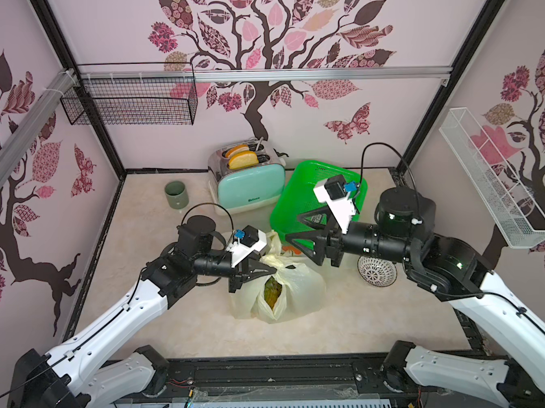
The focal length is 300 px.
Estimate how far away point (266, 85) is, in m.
0.993
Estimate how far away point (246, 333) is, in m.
0.842
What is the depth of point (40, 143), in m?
0.804
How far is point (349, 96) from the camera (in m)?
1.022
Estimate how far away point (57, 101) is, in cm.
81.7
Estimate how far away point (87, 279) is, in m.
0.991
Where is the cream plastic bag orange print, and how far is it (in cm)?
(303, 288), 65.5 cm
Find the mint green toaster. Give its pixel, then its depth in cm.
(233, 191), 97.7 cm
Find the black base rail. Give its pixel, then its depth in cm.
(243, 380), 76.3 cm
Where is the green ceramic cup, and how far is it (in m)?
(176, 193), 1.063 m
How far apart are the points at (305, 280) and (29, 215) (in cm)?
71.5
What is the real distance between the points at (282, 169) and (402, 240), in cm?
61.8
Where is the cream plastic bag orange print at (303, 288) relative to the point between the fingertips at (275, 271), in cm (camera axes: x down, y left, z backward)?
3.7, -6.2, 0.0
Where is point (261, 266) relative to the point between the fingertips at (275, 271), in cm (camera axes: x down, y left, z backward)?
-1.7, 3.2, 2.8
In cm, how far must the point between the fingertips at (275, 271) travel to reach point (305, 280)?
6.9
